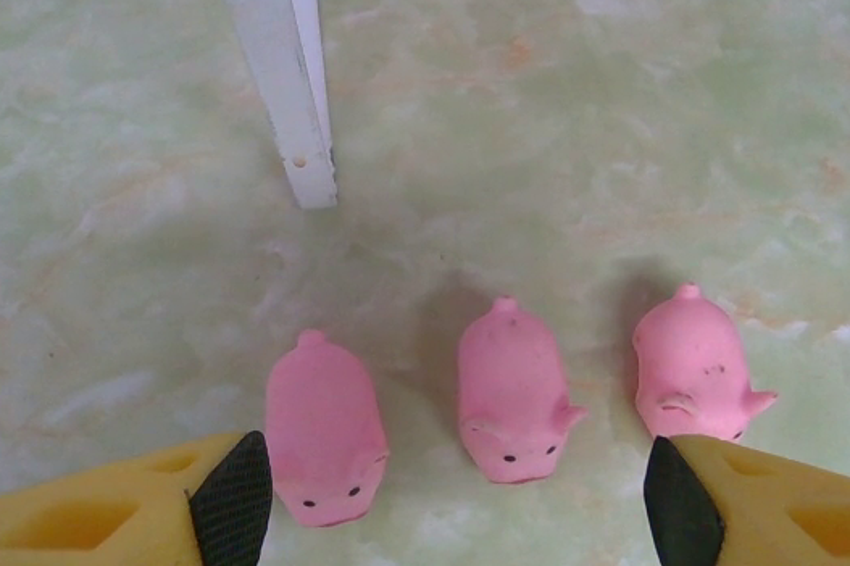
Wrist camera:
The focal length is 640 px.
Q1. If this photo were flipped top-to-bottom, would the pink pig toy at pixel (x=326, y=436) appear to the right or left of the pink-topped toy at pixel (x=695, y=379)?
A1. Left

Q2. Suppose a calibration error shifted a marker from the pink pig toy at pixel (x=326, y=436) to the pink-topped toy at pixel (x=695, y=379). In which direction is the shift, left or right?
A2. Right

